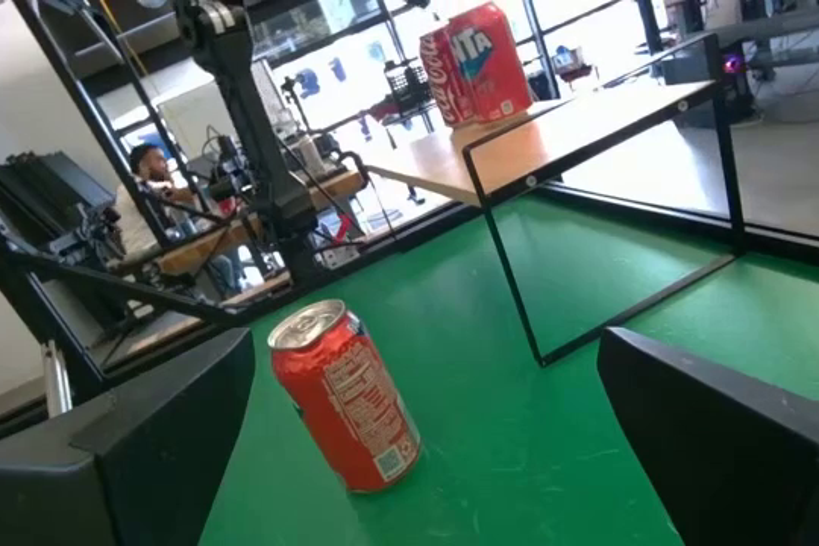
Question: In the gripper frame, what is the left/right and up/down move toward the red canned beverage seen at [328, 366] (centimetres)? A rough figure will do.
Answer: 5 cm left / 10 cm down

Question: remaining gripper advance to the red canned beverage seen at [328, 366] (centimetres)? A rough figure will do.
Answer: 17 cm

